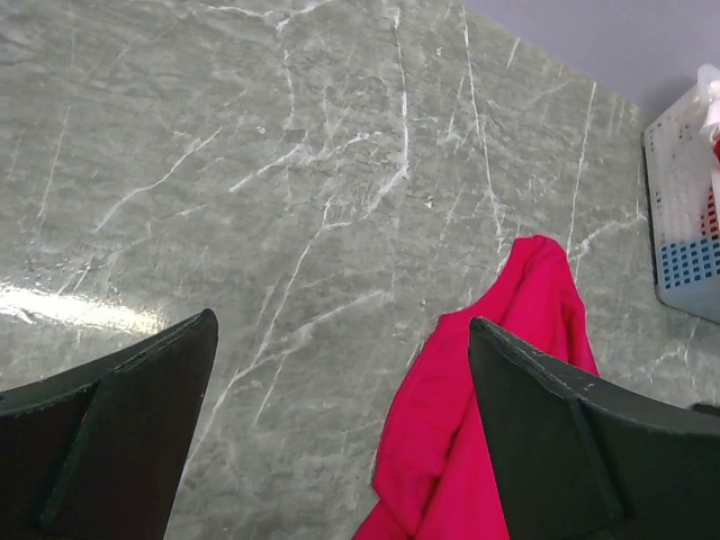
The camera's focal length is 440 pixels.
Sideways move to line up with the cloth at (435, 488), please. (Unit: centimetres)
Right 6.9 centimetres

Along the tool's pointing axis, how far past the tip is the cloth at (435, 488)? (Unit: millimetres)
11 millimetres

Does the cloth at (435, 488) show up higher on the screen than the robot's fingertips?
No

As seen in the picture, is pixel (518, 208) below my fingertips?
No

